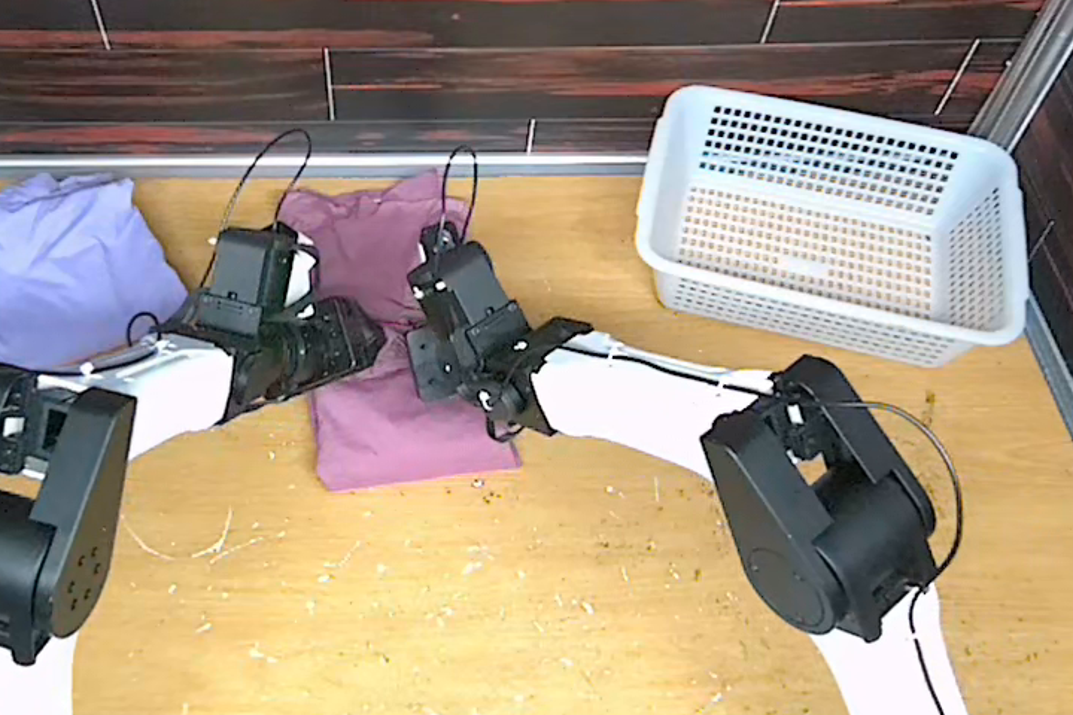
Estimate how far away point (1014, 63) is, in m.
1.142
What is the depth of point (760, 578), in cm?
60.8
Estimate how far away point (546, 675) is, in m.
0.878
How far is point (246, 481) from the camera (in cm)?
98.9
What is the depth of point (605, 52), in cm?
113.3
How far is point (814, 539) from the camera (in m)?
0.577
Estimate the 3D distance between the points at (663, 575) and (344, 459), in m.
0.291
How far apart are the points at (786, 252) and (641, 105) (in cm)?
21.6
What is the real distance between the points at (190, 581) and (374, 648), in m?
0.169
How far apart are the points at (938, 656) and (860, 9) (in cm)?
68.4
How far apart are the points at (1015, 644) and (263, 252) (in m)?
0.688
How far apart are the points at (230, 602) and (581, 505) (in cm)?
31.6
